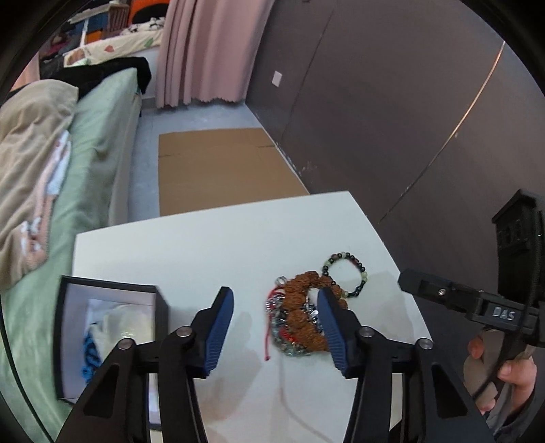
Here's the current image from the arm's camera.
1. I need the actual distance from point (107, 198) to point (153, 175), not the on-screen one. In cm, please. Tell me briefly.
Measured in 3D, the distance from point (107, 198) to point (153, 175) is 53.1 cm.
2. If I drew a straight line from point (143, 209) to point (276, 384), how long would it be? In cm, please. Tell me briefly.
In the real scene, point (143, 209) and point (276, 384) are separated by 82.1 cm, point to point.
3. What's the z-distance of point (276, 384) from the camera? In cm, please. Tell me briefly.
From the viewpoint of this photo, point (276, 384) is 17.2 cm away.
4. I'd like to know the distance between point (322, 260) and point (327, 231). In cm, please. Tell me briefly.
The segment joining point (322, 260) and point (327, 231) has a length of 5.0 cm.
